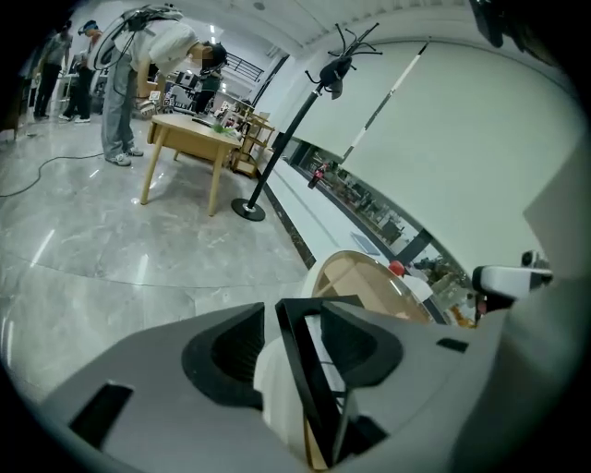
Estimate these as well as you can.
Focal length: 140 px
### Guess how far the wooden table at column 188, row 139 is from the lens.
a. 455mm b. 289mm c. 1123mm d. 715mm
a

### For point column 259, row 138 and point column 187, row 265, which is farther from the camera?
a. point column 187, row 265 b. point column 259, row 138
b

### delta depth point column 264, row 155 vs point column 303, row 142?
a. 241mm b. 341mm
a

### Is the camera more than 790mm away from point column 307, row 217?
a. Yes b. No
a

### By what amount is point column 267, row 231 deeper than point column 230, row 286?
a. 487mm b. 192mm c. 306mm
a

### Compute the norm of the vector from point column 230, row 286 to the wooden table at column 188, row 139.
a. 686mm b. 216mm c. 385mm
a

